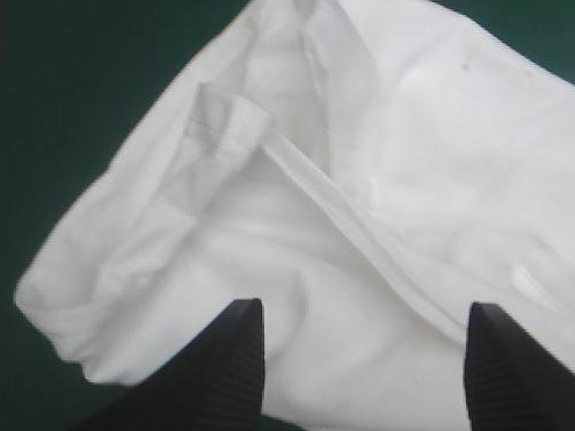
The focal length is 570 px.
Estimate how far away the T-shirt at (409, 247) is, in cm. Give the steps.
Actual size ≈ 19.5 cm
Edges: (298, 424), (527, 60)
Size in pixels = √((527 - 298)² + (424 - 60)²) = 430 px
Distance from the camera = focal length · actual size / size in pixels = 570 · 19.5 / 430 = 25.8 cm
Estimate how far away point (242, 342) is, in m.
0.10
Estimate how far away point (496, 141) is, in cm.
25.2
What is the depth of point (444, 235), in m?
0.25
